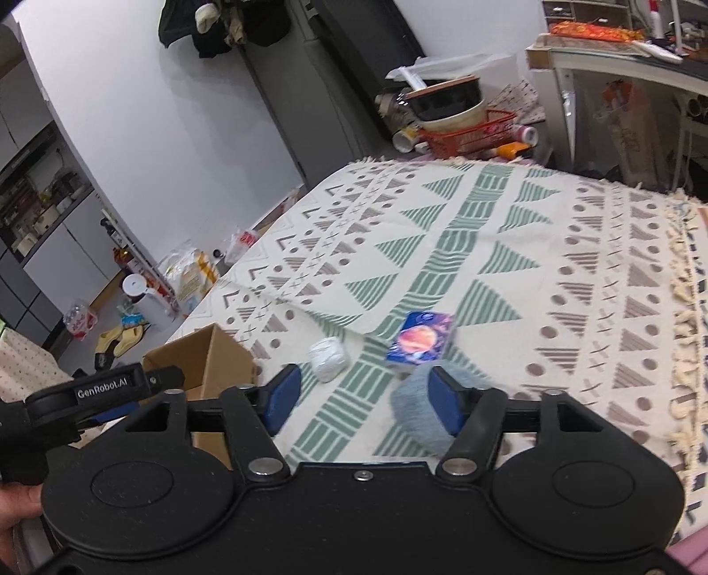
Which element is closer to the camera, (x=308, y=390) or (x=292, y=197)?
(x=308, y=390)

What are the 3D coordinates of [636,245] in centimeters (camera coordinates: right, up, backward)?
(35.2, 6.0, -31.5)

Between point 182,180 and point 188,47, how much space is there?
2.104 feet

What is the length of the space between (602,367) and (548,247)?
0.17m

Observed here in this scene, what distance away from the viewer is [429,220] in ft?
1.63

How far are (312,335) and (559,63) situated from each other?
1.799 feet

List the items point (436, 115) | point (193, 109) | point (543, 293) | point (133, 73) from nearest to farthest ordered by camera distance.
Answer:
point (543, 293)
point (436, 115)
point (133, 73)
point (193, 109)

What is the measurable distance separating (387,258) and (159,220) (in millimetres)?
1199

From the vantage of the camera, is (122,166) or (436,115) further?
(122,166)

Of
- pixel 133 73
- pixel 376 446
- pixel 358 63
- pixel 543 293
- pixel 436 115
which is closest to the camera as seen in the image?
pixel 376 446

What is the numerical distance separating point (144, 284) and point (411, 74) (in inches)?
53.89

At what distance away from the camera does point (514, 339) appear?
30.6 centimetres

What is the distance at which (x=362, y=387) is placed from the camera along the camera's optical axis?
0.34 m

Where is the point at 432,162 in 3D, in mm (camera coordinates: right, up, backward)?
(138, 258, -617)

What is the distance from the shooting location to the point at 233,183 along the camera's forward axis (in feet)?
4.74

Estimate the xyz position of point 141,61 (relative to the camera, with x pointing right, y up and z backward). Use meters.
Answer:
(-0.928, 0.967, -0.887)

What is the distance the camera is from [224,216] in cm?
145.3

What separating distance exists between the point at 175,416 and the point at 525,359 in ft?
0.99

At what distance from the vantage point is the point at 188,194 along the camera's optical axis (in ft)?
4.21

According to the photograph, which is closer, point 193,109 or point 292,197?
point 193,109

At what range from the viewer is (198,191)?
51.73 inches

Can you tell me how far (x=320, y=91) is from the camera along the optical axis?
47.81 inches

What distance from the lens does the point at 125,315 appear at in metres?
1.43
